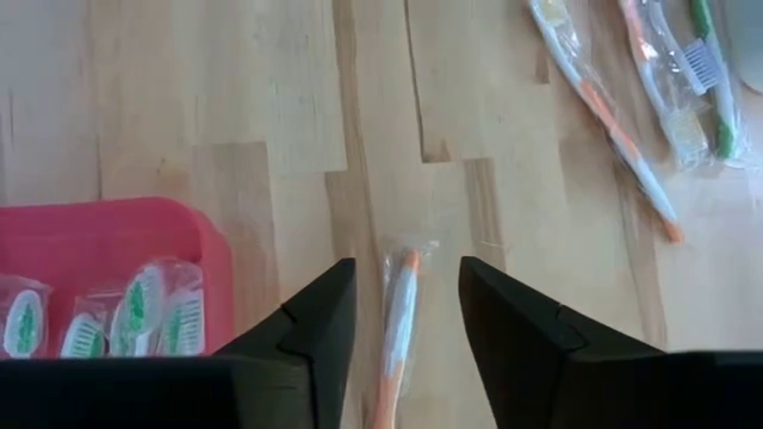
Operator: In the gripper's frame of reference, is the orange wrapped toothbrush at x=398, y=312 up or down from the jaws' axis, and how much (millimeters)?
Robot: 70 mm down.
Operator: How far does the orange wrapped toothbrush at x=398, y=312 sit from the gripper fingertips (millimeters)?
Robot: Roughly 109 mm.
